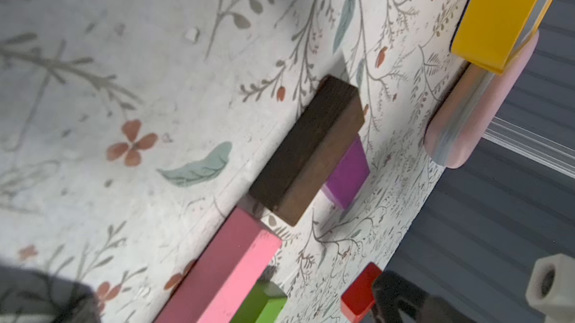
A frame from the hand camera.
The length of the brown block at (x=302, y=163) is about 0.059m.
